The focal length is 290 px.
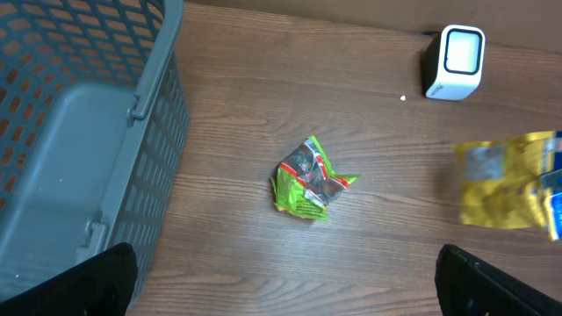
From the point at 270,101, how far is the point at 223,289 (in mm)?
351

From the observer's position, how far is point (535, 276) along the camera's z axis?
1.681 feet

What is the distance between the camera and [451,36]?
0.543 meters

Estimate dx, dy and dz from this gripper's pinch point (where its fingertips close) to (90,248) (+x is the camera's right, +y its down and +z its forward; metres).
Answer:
(-0.142, 0.033, 0.113)

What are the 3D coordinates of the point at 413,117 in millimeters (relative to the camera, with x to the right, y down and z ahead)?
(267, -86, 584)

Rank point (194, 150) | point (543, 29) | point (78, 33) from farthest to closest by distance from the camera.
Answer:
point (543, 29)
point (194, 150)
point (78, 33)

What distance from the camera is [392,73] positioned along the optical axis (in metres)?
0.609

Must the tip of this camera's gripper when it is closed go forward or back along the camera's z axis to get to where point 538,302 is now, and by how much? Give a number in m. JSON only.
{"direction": "back", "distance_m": 0.036}

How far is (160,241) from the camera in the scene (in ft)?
1.565

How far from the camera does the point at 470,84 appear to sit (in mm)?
548

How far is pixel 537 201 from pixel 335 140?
1.018 feet

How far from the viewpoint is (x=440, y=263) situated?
0.286 ft

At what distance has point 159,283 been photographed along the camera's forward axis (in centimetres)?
46.0

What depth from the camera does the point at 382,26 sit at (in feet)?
2.099

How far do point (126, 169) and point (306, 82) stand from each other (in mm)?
423

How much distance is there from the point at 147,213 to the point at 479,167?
1.581ft

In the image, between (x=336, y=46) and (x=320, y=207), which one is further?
(x=336, y=46)

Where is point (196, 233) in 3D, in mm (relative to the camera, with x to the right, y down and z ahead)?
(-148, 127, 485)

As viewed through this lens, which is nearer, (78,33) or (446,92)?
(78,33)

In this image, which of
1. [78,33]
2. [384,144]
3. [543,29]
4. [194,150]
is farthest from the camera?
[543,29]

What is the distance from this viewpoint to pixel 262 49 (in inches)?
23.56

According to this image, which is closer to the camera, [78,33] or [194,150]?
[78,33]

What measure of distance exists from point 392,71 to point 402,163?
0.674ft

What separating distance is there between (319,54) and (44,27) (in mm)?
463

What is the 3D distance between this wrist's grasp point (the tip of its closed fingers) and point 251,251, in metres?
0.412

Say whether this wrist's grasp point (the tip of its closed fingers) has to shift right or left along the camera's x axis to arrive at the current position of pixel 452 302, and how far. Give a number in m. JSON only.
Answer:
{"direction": "right", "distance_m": 0.049}

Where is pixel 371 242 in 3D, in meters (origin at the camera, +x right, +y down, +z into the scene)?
(0.156, 0.149, 0.505)
